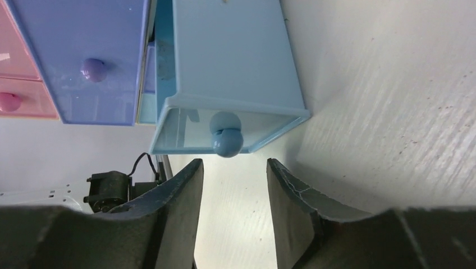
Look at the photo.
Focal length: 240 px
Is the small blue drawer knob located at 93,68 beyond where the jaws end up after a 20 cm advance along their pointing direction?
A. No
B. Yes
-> A
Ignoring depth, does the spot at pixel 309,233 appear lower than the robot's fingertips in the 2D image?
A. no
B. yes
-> B
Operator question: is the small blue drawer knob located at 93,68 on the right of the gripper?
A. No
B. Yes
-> A
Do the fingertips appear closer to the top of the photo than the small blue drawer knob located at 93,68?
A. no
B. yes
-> A
